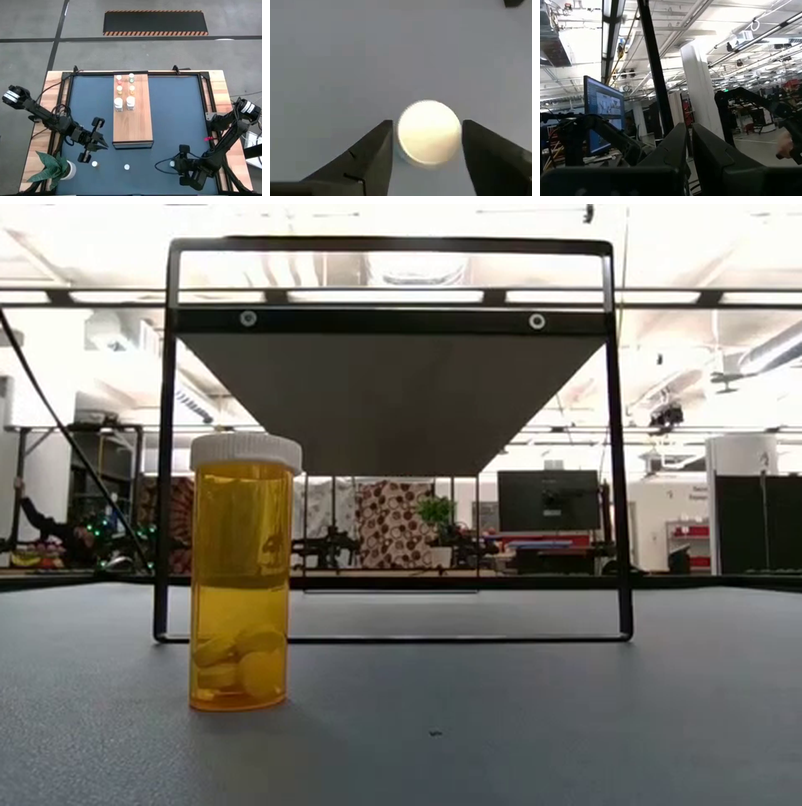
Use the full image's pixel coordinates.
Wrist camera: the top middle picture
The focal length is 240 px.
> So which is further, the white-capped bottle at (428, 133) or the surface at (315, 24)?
the surface at (315, 24)
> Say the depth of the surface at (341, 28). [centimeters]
about 17.6 cm
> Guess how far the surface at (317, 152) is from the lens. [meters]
about 0.153 m
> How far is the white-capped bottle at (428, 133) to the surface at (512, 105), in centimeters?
about 10.1 cm
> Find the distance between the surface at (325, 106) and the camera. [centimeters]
about 16.1 cm
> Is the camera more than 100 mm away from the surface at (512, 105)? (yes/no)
yes
